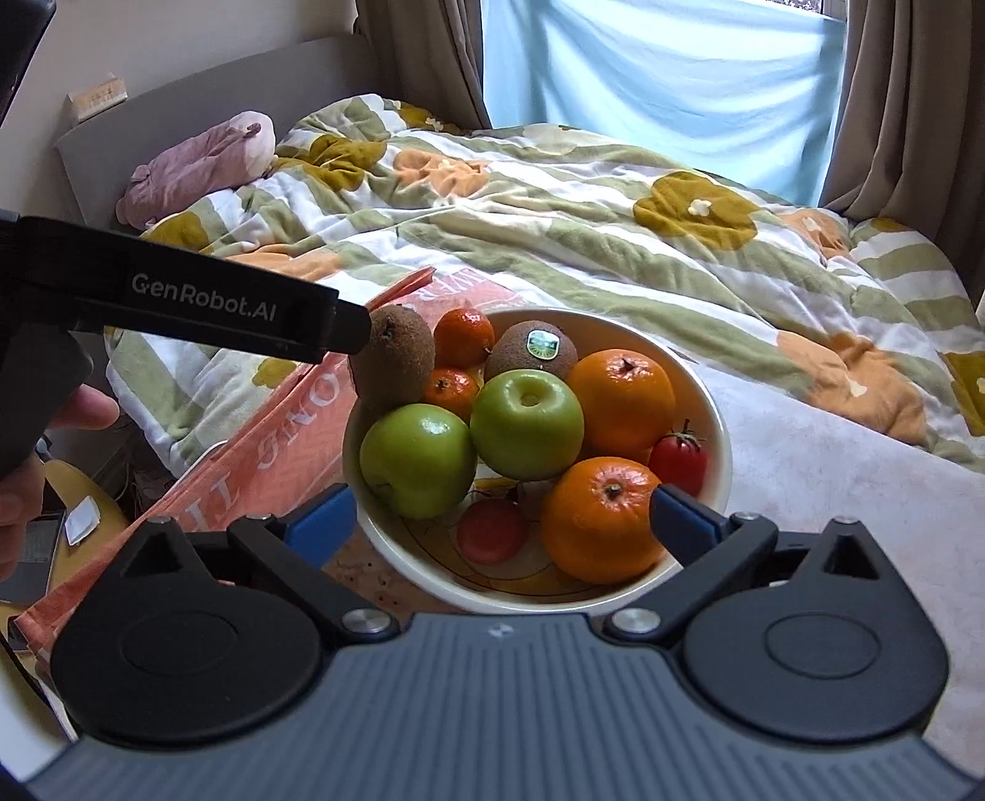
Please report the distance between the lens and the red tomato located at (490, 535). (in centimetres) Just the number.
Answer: 20
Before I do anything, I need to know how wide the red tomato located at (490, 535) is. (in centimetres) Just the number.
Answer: 3
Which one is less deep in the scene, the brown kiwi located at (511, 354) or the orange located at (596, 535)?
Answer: orange
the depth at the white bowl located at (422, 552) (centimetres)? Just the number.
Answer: 20
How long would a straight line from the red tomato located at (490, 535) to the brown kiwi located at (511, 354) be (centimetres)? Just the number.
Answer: 10
